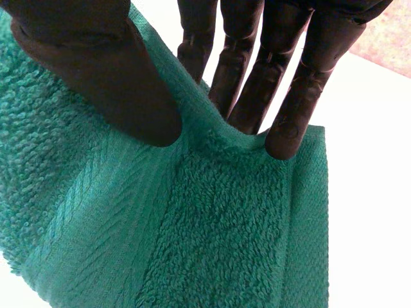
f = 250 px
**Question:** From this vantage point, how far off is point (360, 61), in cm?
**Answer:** About 52.1 cm.

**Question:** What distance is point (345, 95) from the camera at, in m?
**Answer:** About 0.434 m.

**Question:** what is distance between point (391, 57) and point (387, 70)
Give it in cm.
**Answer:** About 2.8 cm.

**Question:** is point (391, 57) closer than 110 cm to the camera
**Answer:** Yes.

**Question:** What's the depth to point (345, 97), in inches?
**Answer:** About 16.9 in.

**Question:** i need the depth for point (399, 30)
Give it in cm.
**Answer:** About 48.7 cm.

